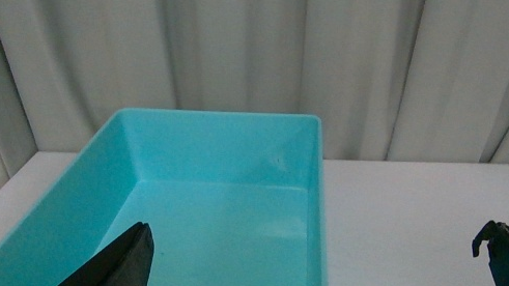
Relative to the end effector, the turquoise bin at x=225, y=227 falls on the left.
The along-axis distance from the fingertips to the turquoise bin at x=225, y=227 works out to 0.27 m.
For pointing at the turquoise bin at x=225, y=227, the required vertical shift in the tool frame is down.
